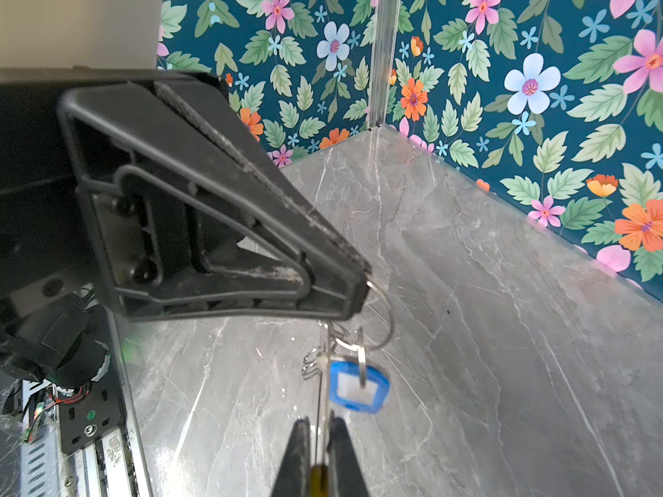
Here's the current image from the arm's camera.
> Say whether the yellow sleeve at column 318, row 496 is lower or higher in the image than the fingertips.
Lower.
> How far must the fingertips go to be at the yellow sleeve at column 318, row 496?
About 27 millimetres.
